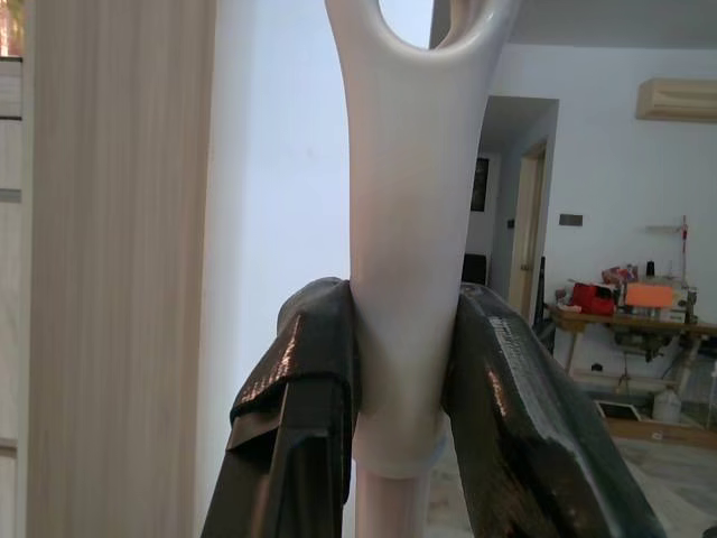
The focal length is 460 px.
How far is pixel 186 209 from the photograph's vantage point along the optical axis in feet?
3.103

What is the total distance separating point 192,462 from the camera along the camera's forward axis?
1052 mm

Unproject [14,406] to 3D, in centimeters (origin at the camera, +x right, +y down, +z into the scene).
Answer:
(-44.1, 17.3, 57.4)

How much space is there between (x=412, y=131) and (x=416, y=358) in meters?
0.040

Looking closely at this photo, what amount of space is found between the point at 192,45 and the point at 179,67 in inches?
2.70

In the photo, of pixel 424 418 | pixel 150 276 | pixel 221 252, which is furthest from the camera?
pixel 221 252

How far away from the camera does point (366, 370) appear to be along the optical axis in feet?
0.275

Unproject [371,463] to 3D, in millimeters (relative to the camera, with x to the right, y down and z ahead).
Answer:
(2, 41, 98)

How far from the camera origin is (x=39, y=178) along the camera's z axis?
1.864ft

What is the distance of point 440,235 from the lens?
7.4 cm

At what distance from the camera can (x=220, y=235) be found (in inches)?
38.69

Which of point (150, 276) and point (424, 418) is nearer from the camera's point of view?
point (424, 418)

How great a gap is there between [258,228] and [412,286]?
0.930 m

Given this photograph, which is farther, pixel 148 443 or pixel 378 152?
pixel 148 443

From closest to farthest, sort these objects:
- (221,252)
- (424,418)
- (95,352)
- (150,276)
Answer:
(424,418) → (95,352) → (150,276) → (221,252)

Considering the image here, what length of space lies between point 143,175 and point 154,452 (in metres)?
0.529

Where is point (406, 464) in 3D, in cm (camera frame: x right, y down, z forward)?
(0.9, 4.1, 9.6)

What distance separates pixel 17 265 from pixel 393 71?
2.133 ft

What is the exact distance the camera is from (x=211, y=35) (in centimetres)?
95.9

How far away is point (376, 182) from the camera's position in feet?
0.240

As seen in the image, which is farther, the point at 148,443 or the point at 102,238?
the point at 148,443

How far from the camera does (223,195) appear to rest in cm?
96.7

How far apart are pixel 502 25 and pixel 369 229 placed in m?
0.036
